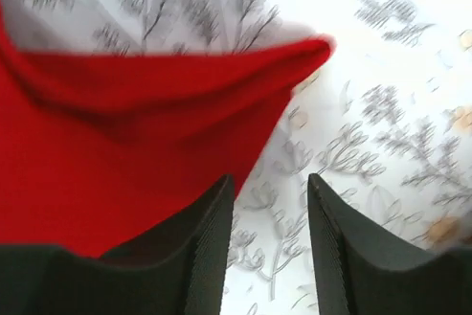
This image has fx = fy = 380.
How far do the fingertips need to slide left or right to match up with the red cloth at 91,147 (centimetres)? Around 6.3 centimetres left.
